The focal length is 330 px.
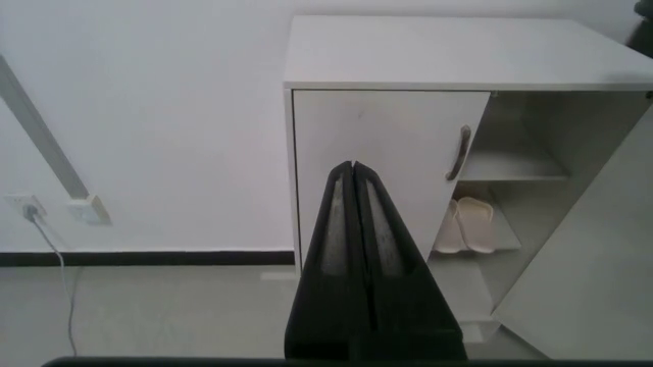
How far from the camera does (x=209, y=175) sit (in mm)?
755

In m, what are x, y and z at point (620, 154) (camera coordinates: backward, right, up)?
(-0.443, 0.395, 0.046)

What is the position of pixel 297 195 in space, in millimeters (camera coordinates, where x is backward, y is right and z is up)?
(-446, -37, -9)

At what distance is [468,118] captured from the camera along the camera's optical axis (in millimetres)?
386

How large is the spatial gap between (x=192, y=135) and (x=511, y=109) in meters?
0.646

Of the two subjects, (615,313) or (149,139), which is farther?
(149,139)

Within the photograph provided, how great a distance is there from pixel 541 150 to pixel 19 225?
1.204 metres

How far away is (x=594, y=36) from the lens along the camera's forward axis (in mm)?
485

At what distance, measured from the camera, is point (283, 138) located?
686 mm

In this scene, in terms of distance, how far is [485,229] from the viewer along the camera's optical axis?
687mm

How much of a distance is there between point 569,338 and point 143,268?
1.048 metres

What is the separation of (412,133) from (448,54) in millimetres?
101

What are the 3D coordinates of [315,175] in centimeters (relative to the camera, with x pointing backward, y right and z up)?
(-42.7, -1.2, 1.6)

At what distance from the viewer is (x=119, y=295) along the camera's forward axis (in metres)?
0.907

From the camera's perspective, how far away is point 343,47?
0.407 metres

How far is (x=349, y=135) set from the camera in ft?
1.275

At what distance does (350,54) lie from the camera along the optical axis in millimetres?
389

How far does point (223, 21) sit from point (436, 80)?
1.228 feet

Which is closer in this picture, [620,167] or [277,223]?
[620,167]

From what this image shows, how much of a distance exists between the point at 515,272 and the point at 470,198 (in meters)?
0.175

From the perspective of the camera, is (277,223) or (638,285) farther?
(277,223)

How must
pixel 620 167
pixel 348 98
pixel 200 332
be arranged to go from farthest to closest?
pixel 200 332
pixel 620 167
pixel 348 98

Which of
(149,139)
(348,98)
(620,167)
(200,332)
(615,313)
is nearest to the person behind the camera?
(348,98)
